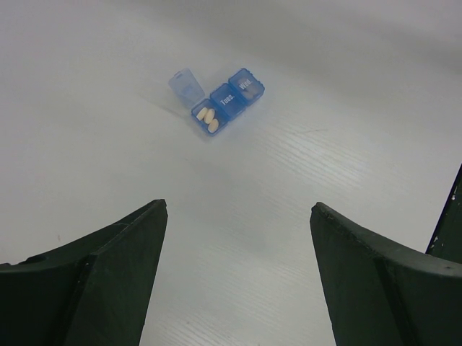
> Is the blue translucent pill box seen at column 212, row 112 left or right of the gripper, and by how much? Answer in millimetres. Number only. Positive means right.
-29
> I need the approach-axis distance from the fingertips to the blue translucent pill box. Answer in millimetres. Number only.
191
